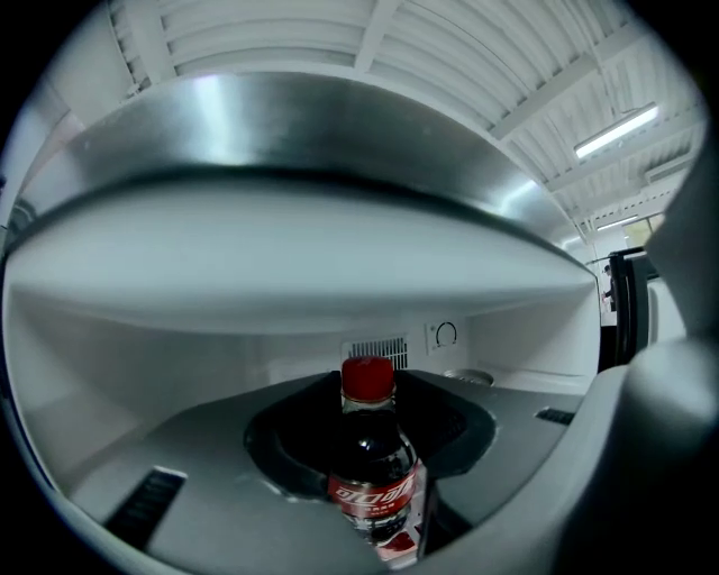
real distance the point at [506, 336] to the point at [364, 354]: 21 centimeters
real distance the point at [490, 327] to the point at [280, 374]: 31 centimeters
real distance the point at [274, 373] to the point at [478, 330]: 31 centimeters
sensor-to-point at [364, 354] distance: 22 centimeters
